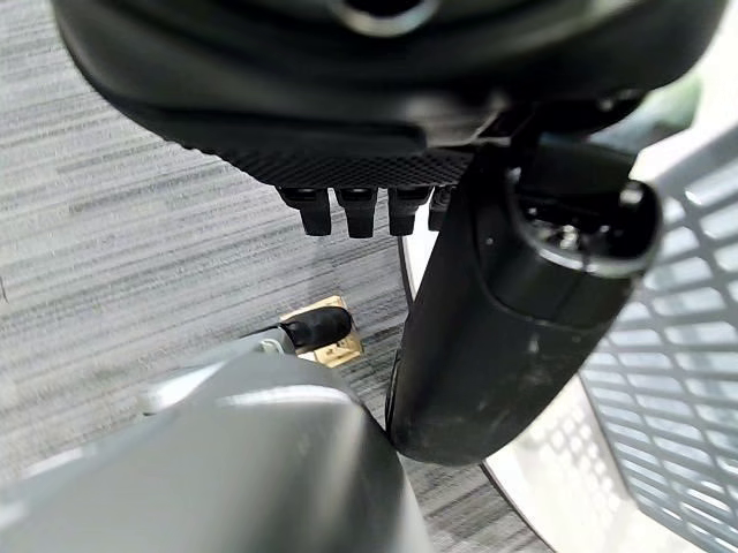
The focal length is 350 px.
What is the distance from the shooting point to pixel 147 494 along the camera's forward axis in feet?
0.318

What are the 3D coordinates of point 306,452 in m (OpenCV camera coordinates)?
(-0.026, 0.051, 0.110)

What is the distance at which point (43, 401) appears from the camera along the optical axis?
0.530 m

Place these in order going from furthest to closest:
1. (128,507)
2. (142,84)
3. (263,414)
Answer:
(263,414)
(128,507)
(142,84)

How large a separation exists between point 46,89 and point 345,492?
0.892 metres

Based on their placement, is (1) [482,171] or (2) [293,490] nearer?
(1) [482,171]

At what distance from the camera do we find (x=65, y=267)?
0.565 meters

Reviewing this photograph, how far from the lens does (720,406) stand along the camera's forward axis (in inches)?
6.77

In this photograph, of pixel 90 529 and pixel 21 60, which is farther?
pixel 21 60

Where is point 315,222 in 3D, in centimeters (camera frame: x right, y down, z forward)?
(-3.0, -2.9, 14.5)

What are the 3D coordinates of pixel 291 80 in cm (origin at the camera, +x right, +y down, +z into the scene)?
(-1.2, -2.7, 4.5)

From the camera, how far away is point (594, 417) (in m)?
0.282

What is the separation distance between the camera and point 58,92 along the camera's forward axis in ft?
2.012

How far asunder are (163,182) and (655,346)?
2.383 feet

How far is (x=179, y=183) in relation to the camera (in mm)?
622

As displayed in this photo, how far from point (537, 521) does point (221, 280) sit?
0.561 m

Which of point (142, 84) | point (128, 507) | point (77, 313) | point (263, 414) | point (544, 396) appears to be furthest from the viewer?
point (77, 313)

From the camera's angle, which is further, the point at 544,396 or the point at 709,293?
the point at 709,293

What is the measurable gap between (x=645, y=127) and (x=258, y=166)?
7.2 cm

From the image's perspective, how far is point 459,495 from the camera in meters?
0.612

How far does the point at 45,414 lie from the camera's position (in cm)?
52.8

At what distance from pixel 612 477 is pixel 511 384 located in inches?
11.23
